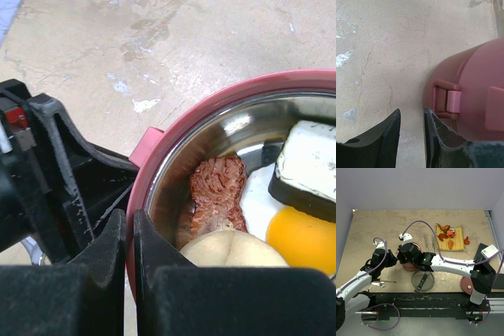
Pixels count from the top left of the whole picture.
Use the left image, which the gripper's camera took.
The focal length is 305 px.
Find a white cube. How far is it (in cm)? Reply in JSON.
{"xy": [331, 164], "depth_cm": 14.0}
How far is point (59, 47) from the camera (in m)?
0.38
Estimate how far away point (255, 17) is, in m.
0.30
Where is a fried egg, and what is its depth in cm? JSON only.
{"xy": [315, 234], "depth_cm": 14.7}
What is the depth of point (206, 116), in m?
0.14
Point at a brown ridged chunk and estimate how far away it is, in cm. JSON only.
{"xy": [215, 191], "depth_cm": 15.8}
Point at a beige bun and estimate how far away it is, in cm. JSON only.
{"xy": [231, 252], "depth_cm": 13.6}
